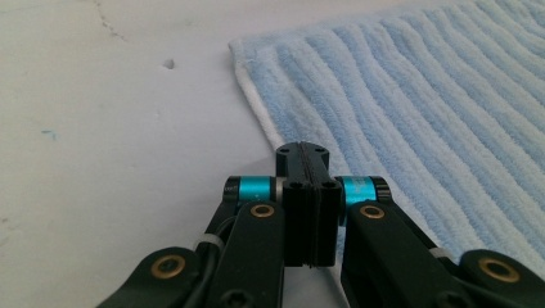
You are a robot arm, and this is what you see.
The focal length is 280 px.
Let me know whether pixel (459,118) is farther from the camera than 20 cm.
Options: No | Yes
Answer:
No
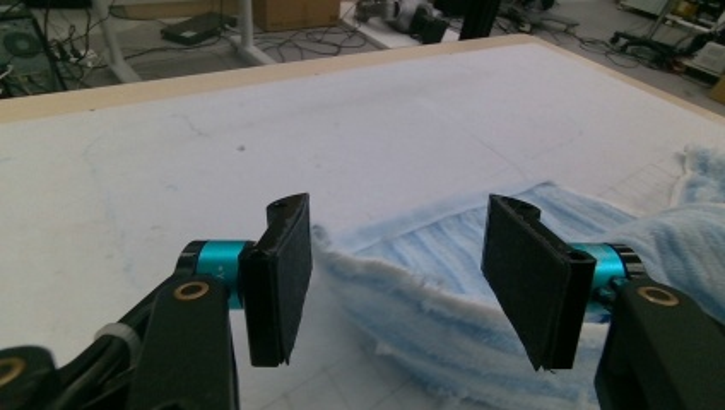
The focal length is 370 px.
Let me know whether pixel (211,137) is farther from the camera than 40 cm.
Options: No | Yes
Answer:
No
